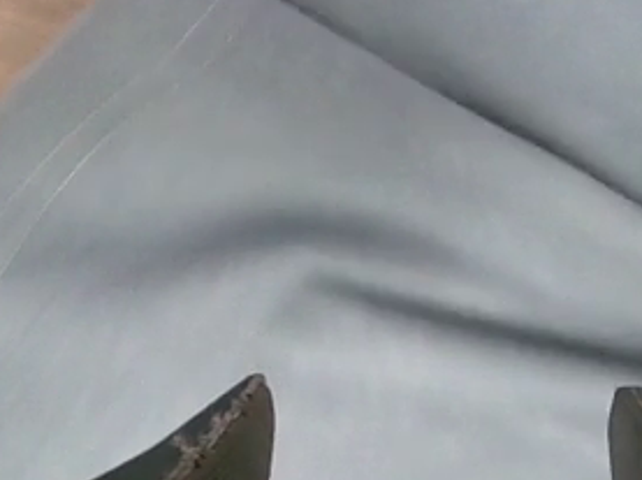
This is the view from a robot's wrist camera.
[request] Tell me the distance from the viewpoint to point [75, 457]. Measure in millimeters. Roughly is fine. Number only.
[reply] 215
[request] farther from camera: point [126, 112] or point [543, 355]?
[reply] point [543, 355]
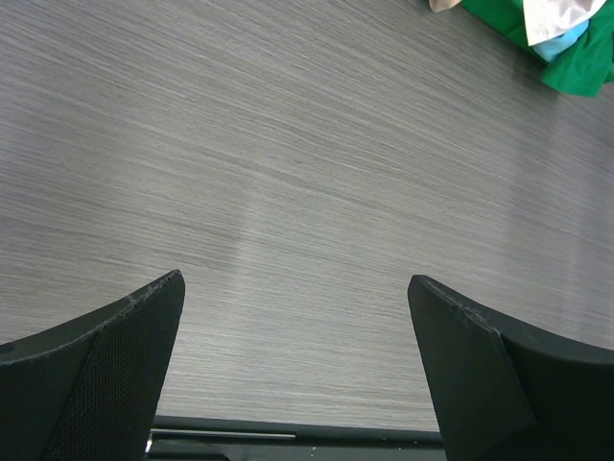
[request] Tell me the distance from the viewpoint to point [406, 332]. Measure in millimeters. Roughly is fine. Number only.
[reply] 416
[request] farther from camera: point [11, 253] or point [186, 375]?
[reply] point [186, 375]
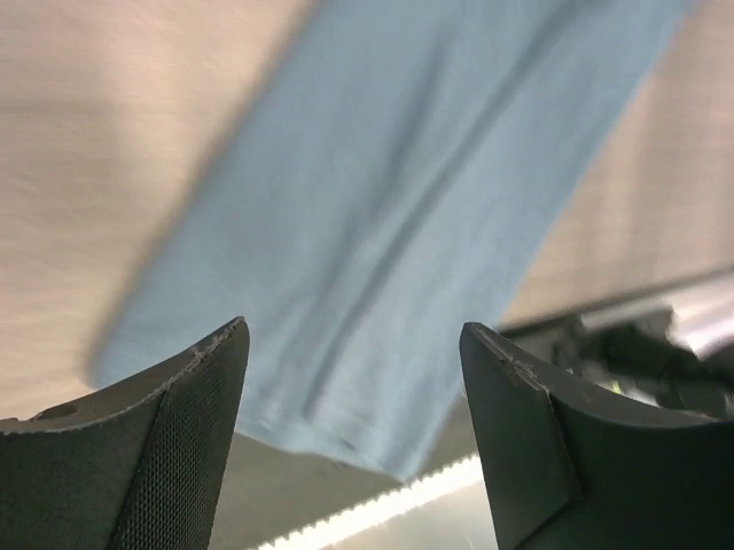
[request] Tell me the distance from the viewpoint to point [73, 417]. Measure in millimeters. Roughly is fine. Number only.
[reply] 73
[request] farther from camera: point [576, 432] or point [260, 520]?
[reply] point [260, 520]
